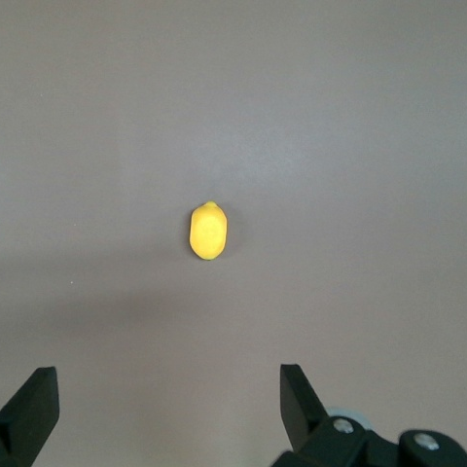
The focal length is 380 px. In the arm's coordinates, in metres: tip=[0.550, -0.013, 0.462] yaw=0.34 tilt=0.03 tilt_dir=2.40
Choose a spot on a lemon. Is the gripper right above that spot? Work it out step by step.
Lemon: at (207, 229)
Going straight down, the gripper lands at: (189, 246)
Gap right in the picture: about 0.030 m
Gap up in the picture: about 0.033 m
Picture right, in the arm's axes = (cos(yaw), sin(yaw)) = (cos(0.34), sin(0.34)) = (0.943, 0.333)
Picture up, in the arm's axes = (-sin(yaw), cos(yaw)) = (-0.333, 0.943)
Move = gap right * picture right + gap up * picture up = 0.030 * (0.943, 0.333) + 0.033 * (-0.333, 0.943) = (0.017, 0.041) m
New position = tip + move = (0.550, -0.013) + (0.017, 0.041) = (0.567, 0.028) m
Length of the move = sqrt(0.017^2 + 0.041^2) = 0.044 m
Lined up (within 0.02 m)? 0.044 >= 0.02, so no
